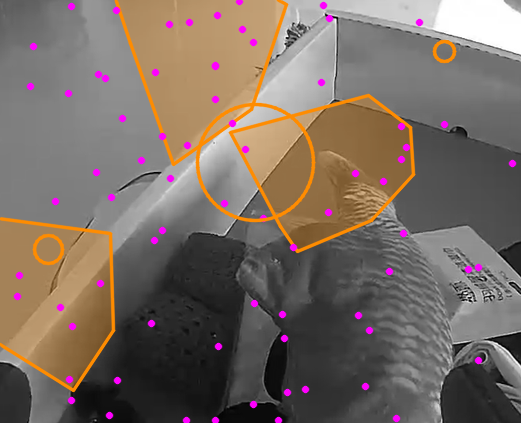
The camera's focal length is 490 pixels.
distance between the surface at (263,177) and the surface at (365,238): 224 mm.
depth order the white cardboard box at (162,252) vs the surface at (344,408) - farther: The white cardboard box at (162,252).
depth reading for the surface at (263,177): 410 mm.
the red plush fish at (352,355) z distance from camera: 155 mm.
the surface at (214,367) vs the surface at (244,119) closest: The surface at (214,367).
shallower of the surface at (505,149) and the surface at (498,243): The surface at (498,243).
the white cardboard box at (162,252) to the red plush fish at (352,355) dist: 167 mm.
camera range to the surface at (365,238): 193 mm.
